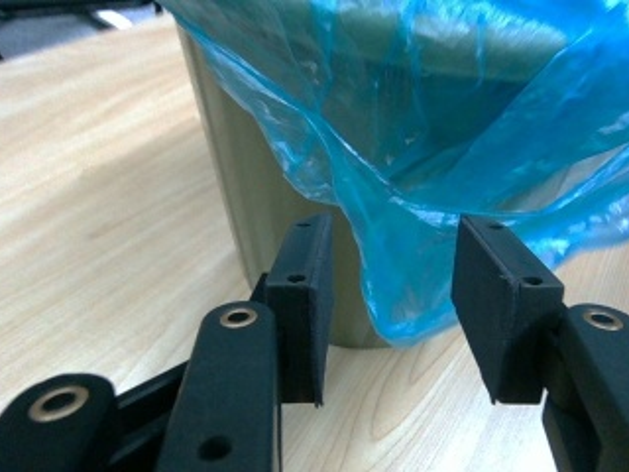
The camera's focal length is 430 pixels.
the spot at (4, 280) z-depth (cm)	28
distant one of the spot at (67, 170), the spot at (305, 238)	spot at (67, 170)
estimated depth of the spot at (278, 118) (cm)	13
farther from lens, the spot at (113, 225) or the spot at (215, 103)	spot at (113, 225)
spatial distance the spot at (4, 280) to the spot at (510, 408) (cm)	31
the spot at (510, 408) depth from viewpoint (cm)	23
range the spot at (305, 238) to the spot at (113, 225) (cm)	25
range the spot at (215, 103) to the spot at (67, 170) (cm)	23
